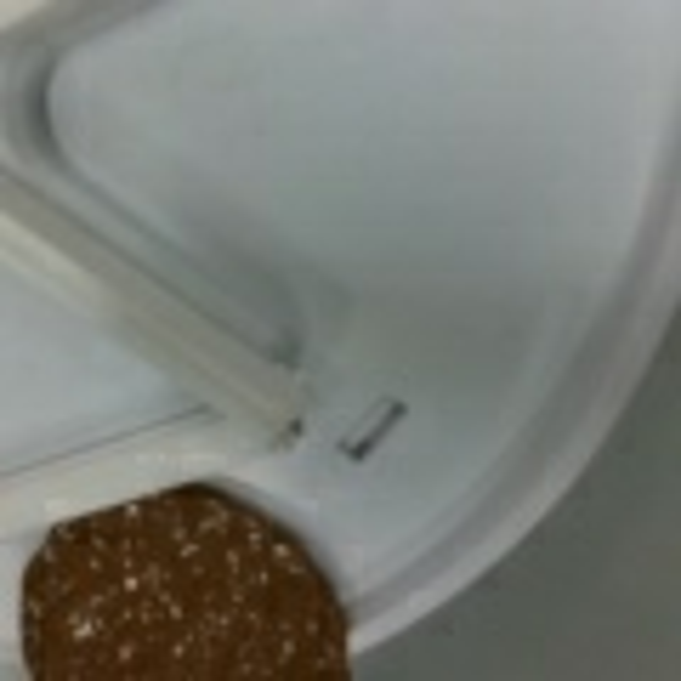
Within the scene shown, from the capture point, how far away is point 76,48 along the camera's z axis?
141 millimetres

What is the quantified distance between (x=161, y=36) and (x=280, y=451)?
0.077 m

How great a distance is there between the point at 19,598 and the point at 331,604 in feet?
0.223

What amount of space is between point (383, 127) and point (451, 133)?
0.036ft

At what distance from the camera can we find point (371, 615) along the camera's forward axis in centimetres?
17.3

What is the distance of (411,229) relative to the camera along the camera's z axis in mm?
145

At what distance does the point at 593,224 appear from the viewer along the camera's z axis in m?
0.139

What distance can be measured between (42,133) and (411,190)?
6.2cm

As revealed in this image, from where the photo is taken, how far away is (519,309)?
0.148 meters

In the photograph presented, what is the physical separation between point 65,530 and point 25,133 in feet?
0.266

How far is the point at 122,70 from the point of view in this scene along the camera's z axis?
0.141 m

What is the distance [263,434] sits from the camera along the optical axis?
143 mm

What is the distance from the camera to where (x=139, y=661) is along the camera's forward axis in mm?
183

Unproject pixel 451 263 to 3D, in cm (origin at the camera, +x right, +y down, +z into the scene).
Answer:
(1.4, -1.8, 14.6)

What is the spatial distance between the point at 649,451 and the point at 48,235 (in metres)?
0.128

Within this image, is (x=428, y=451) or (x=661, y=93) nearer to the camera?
(x=661, y=93)

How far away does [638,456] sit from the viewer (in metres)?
0.191

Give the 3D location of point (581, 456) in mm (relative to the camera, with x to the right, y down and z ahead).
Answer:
(37, 15, 148)

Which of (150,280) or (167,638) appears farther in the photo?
(167,638)

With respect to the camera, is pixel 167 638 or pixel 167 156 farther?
pixel 167 638

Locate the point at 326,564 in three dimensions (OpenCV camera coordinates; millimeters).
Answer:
(-9, 41, 177)
